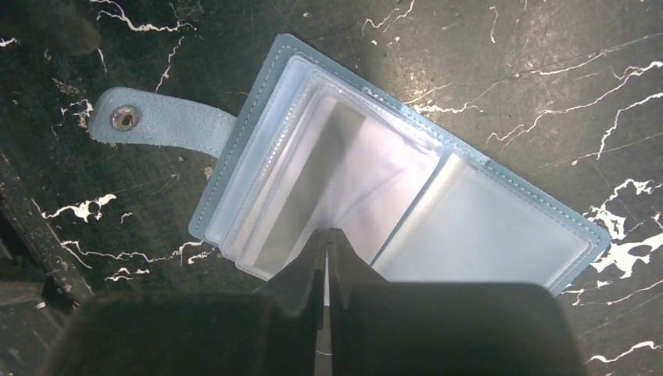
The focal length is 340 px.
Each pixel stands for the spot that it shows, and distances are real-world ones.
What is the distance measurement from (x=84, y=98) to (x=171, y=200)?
5.9cm

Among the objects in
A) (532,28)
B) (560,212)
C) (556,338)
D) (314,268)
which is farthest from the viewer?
(560,212)

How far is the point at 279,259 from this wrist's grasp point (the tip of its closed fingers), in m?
0.04

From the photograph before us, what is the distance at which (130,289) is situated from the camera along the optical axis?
0.19 meters

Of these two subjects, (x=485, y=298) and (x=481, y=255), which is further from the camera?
(x=481, y=255)

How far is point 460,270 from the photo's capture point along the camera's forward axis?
166mm

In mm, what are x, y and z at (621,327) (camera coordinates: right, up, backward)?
(151, -71, -175)

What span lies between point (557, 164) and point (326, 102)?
4.15 inches

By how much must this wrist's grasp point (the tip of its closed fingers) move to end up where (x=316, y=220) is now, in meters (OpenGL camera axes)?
(-0.006, 0.005, -0.010)

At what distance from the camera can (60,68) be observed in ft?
0.49

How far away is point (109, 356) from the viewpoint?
0.099 feet

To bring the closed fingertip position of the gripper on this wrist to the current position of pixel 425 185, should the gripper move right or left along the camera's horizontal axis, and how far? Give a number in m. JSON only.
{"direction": "right", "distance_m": 0.044}

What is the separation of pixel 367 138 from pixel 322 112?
0.073ft

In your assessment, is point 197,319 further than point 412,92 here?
No

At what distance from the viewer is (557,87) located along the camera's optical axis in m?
0.14

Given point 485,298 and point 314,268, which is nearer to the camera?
point 485,298

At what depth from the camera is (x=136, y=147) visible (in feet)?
0.52

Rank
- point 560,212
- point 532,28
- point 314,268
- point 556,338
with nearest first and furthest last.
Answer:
point 556,338 → point 314,268 → point 532,28 → point 560,212

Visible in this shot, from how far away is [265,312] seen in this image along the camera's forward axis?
0.113ft

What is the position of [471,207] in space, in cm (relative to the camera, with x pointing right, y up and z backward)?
(6.5, -0.7, -15.6)

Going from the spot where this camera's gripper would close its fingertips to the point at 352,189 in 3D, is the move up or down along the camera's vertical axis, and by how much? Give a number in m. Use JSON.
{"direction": "up", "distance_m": 0.020}

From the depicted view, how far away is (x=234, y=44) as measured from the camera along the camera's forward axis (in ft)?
0.46

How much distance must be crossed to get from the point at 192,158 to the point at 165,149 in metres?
0.01

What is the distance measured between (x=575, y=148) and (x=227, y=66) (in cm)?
15.4

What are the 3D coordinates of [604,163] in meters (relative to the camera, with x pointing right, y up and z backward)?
(0.119, 0.012, -0.147)

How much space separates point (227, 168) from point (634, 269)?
202 mm

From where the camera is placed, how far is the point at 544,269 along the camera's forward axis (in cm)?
16.5
